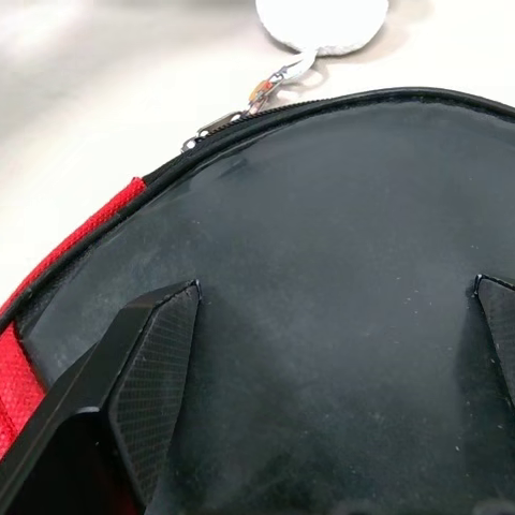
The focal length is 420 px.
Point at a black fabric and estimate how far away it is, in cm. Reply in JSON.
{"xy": [337, 236], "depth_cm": 11.1}
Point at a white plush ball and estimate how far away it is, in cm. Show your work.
Pixel: (337, 27)
Edge pixels: (266, 27), (379, 27)
Apparent size = 379 - 266 = 113 px
Physical size ≈ 4.5 cm
Depth = focal length × physical size / apparent size = 420 × 4.5 / 113 = 16.7 cm
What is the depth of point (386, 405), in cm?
9.0
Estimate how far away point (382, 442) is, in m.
0.09
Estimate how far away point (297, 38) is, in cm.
16.4
